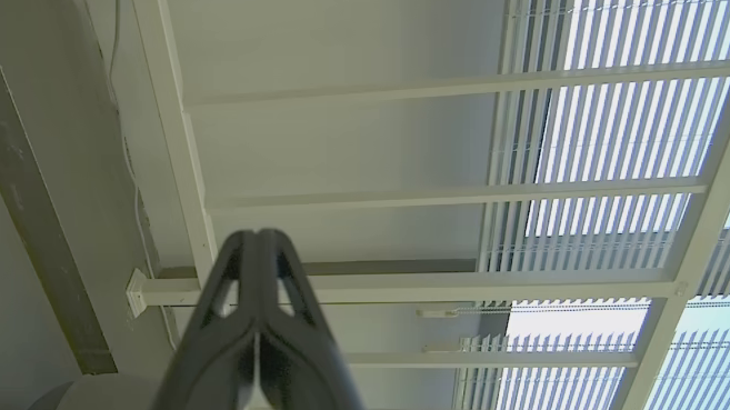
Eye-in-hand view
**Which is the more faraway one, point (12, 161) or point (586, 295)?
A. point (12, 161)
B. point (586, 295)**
B.

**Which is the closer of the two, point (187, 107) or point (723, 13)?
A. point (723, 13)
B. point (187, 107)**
B.

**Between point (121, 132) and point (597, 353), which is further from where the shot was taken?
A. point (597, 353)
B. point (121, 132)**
A.

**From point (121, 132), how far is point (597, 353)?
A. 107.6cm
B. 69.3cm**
A.

